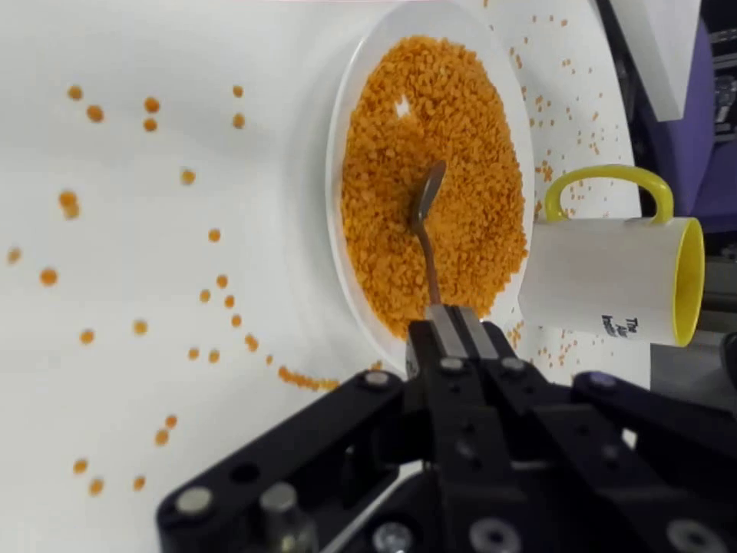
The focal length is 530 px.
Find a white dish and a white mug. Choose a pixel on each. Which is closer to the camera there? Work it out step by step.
White dish: pixel (452, 21), depth ≈ 25.8 cm
White mug: pixel (613, 281), depth ≈ 31.9 cm
Compare the depths: 25.8 < 31.9
Answer: white dish
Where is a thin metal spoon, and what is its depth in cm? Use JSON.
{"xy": [428, 193], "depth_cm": 25.0}
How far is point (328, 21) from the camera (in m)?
0.213
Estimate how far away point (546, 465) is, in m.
0.095
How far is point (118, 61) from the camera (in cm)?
15.3
